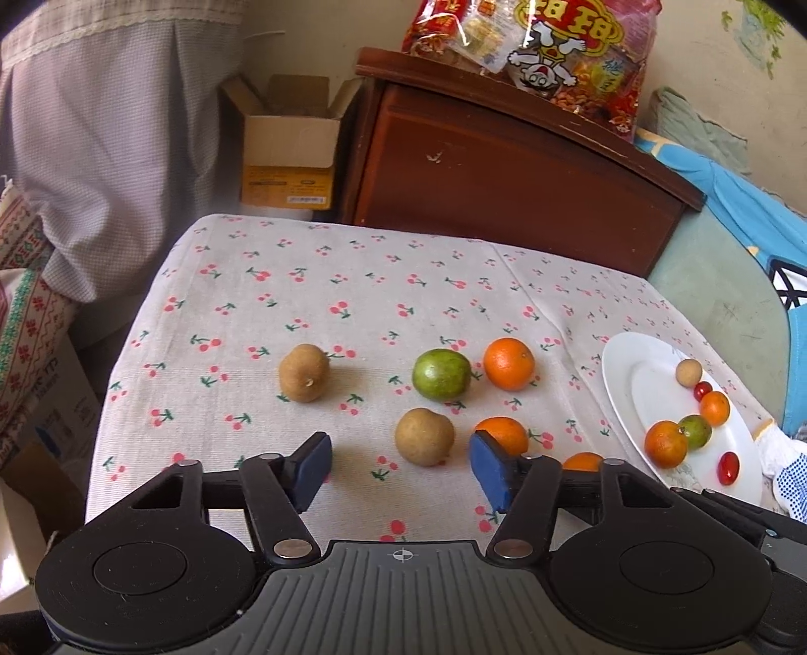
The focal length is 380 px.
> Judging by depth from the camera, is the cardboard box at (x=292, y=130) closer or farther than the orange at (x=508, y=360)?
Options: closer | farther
farther
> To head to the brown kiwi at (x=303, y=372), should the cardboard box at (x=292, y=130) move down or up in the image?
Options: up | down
down
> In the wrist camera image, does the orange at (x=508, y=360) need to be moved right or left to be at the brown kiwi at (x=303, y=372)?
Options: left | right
left
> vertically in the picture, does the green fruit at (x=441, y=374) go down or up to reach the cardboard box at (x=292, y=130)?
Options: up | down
up
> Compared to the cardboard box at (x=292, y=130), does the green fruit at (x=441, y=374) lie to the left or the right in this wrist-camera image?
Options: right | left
right
